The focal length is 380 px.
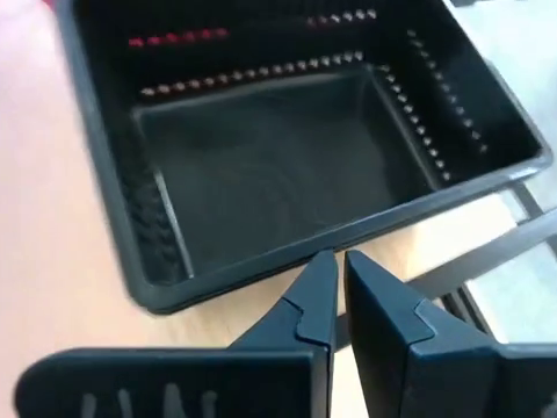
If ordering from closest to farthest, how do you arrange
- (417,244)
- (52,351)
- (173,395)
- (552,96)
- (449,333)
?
1. (173,395)
2. (449,333)
3. (52,351)
4. (417,244)
5. (552,96)

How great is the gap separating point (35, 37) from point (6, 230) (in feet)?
0.662

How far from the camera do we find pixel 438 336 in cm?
6.0

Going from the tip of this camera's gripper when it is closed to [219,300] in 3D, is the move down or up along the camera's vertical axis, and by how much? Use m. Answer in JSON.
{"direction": "down", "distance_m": 0.055}

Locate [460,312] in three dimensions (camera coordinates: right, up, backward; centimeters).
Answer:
(16.2, -9.3, -32.2)

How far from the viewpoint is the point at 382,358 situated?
7.2 cm

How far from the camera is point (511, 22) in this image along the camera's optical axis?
2.052m

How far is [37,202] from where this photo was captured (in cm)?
32.3

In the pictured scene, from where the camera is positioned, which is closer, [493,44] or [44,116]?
[44,116]

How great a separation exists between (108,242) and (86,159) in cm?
8.1

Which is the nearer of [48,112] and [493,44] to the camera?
[48,112]

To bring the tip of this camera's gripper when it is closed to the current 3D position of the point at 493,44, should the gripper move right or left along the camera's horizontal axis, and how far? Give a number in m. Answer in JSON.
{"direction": "right", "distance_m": 1.149}

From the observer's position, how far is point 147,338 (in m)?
0.293

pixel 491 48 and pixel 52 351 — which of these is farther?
pixel 491 48

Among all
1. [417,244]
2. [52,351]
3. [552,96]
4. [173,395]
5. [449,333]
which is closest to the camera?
[173,395]

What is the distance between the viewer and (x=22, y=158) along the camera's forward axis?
33.6 centimetres

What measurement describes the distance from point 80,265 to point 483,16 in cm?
243.8

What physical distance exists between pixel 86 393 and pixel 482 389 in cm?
4.0

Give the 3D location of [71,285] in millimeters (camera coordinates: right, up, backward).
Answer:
(-156, -58, -301)

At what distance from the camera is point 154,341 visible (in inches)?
11.53

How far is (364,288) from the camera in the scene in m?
0.081

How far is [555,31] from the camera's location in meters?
2.096

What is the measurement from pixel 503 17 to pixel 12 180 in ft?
8.333

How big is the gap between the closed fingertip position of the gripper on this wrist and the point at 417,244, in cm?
25.8

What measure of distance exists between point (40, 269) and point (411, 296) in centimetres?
30.9

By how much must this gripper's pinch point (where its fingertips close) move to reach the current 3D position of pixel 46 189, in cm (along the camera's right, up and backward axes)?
(-21.0, 3.5, -22.1)

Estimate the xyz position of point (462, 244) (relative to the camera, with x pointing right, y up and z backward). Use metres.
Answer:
(0.176, -0.034, -0.346)
